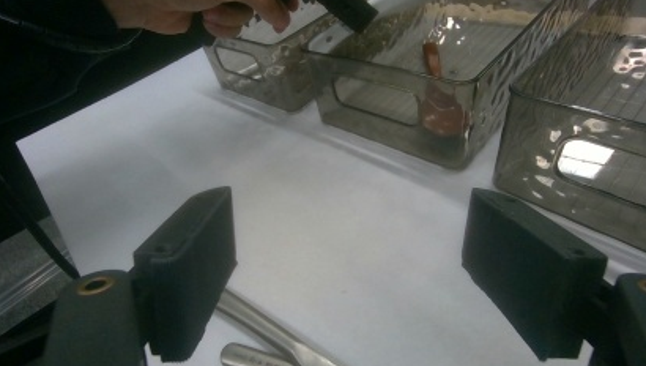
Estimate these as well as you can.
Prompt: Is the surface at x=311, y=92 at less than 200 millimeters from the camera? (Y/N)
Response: N

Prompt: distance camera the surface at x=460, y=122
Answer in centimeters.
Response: Maybe 23.0 centimeters.

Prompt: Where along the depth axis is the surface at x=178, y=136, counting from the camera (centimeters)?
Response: The camera is 38.3 centimeters from the surface at x=178, y=136.

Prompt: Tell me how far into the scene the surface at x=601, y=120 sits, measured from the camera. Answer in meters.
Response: Approximately 0.162 meters.

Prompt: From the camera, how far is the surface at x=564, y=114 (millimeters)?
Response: Its depth is about 172 millimeters.

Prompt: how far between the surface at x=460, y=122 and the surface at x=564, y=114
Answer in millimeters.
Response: About 65 millimeters apart.

